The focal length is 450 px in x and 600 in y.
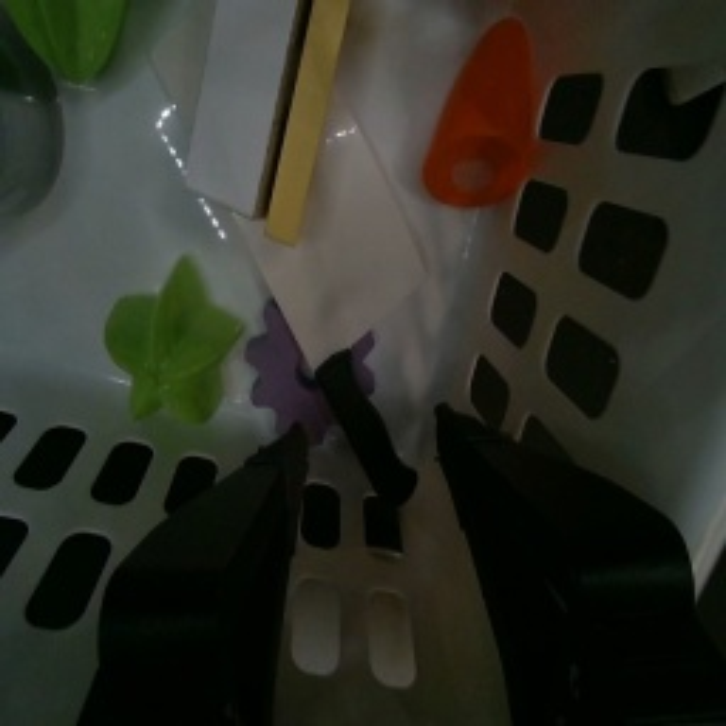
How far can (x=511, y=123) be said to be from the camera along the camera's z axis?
152mm

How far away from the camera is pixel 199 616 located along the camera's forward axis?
0.07m

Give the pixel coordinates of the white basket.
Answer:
[611,216]

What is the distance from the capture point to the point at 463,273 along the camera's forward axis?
0.18 metres

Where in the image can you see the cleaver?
(341, 270)

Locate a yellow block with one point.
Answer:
(296, 114)

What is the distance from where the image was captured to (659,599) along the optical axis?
0.07 metres

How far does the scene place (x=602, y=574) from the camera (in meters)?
0.07

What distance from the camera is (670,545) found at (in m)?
0.07

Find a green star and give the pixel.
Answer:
(171,341)
